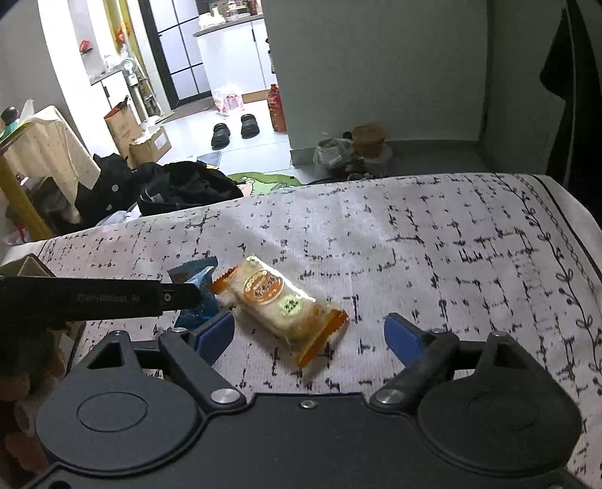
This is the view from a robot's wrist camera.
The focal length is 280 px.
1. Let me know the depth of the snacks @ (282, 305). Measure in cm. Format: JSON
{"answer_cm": 18.7}
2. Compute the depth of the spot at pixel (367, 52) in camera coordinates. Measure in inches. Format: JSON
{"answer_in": 35.2}
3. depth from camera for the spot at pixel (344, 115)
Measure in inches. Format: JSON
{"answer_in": 43.5}
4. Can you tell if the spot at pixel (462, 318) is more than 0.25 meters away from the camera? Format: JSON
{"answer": false}
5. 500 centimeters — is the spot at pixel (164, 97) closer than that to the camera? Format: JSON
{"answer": true}
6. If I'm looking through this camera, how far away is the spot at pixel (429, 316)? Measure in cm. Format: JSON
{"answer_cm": 17.3}
